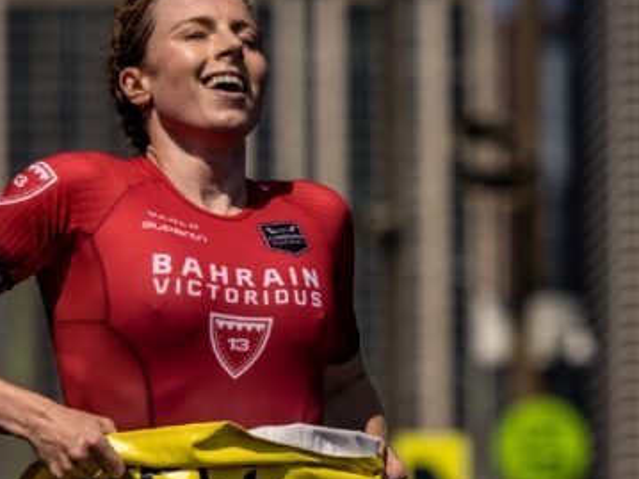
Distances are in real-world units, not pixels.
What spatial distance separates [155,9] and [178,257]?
50cm

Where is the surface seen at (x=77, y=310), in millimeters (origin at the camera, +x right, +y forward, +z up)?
(-356, 4597, -105)

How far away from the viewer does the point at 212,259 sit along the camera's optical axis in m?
4.60

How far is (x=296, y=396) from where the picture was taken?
4667 millimetres

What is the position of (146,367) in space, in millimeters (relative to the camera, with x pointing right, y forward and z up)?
(-251, 4546, -186)

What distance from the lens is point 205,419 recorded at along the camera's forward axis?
4581mm

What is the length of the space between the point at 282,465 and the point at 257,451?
0.05m

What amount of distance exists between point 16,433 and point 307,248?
2.11 feet

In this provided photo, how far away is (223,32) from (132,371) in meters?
0.58

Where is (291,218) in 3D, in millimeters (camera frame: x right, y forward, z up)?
(-44, 4857, 33)

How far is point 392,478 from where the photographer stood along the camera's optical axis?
4.76 metres

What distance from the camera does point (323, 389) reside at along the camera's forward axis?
4.84m

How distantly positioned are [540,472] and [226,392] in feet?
63.2

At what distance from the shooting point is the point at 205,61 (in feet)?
15.7

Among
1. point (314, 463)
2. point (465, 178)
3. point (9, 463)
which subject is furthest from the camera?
point (9, 463)

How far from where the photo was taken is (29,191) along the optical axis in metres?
4.62

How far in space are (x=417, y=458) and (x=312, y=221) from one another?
16081 mm

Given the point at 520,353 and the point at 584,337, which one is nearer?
the point at 520,353

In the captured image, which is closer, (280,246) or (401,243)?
(280,246)

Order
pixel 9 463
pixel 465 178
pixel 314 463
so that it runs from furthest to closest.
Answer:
pixel 9 463, pixel 465 178, pixel 314 463

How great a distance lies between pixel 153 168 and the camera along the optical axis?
480cm

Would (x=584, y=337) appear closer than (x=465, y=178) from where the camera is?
No

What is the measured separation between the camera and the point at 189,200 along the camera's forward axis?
4761 millimetres
